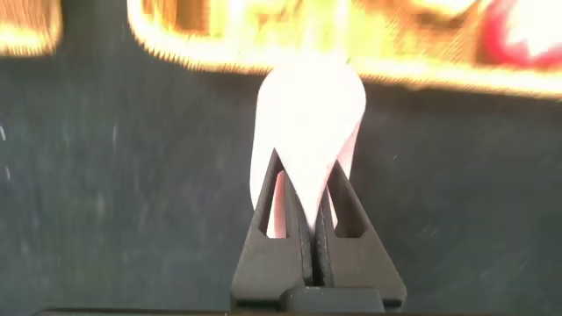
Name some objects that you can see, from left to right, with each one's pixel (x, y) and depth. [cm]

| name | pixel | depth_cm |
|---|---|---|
| yellow basket | [386, 43] | 23.4 |
| red object | [523, 33] | 19.0 |

